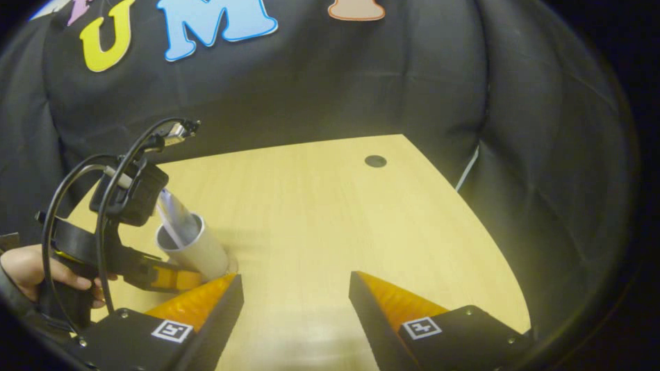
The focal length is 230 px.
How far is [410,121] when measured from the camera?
0.590 metres

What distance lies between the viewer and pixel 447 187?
0.433 meters

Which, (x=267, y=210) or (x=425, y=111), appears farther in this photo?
(x=425, y=111)

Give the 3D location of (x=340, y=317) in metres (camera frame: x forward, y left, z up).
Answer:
(0.229, -0.019, -0.182)

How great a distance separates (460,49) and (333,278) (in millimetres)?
679

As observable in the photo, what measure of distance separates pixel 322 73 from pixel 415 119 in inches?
11.65

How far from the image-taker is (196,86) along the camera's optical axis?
46.6 cm

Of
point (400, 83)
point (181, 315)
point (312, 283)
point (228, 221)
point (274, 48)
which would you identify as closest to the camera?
point (181, 315)

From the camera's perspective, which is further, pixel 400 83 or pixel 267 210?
pixel 400 83

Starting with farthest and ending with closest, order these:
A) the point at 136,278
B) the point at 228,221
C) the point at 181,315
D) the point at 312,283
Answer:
the point at 228,221, the point at 312,283, the point at 136,278, the point at 181,315

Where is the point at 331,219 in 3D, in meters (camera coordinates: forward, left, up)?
(0.375, -0.003, -0.066)

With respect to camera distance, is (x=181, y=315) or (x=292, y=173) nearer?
(x=181, y=315)

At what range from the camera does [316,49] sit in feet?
1.445

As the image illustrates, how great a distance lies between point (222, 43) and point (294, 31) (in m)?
0.182

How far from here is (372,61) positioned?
0.472 meters

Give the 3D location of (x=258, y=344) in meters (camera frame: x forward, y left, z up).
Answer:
(0.190, 0.075, -0.214)

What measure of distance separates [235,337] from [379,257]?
232 mm

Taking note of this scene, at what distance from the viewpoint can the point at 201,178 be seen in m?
0.494

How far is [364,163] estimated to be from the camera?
52.4 cm

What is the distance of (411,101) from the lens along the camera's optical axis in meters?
0.544

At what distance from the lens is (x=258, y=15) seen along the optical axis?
14.01 inches

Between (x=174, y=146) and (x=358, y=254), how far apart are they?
0.647 meters

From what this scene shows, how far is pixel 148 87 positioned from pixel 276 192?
21.19 inches
